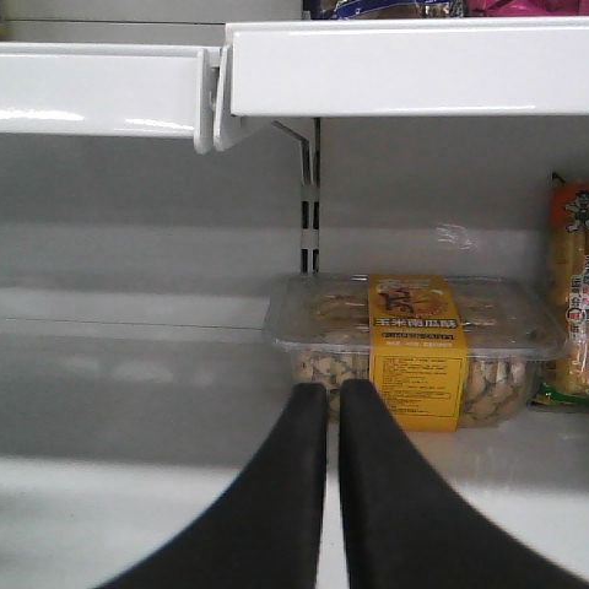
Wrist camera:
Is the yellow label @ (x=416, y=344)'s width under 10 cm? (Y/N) Y
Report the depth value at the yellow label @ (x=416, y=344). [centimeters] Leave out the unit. 45.2
